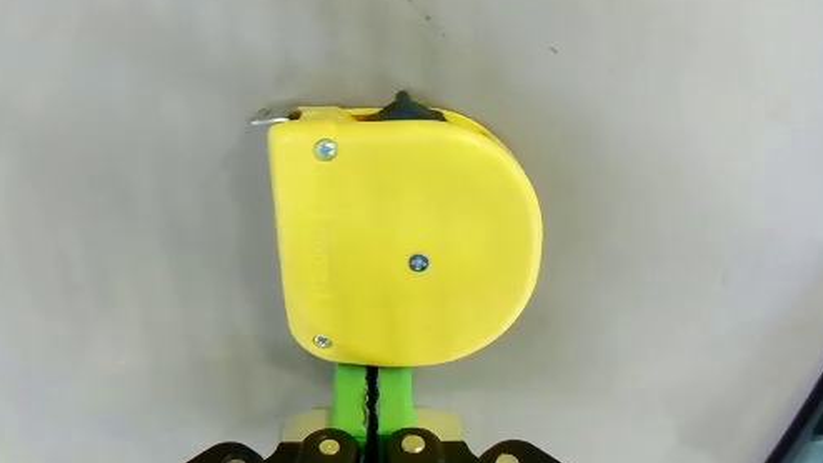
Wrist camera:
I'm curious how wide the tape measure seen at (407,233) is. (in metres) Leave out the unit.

0.051

